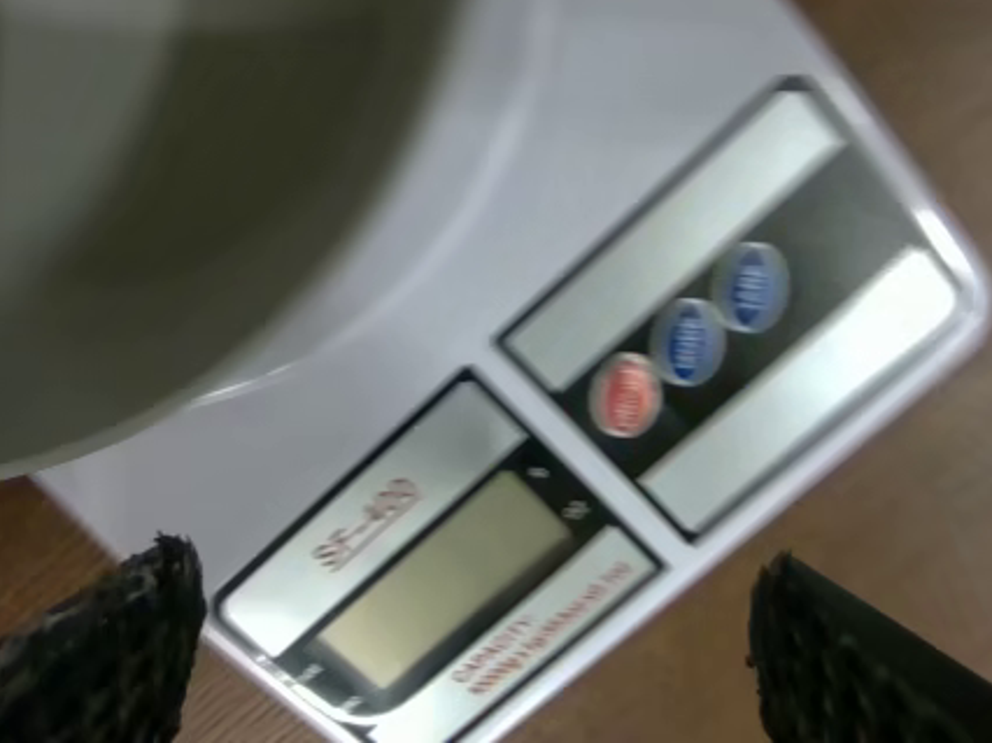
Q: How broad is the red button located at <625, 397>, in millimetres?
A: 13 millimetres
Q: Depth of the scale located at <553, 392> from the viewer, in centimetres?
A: 13.5 centimetres
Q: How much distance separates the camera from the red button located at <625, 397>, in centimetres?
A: 13.6 centimetres
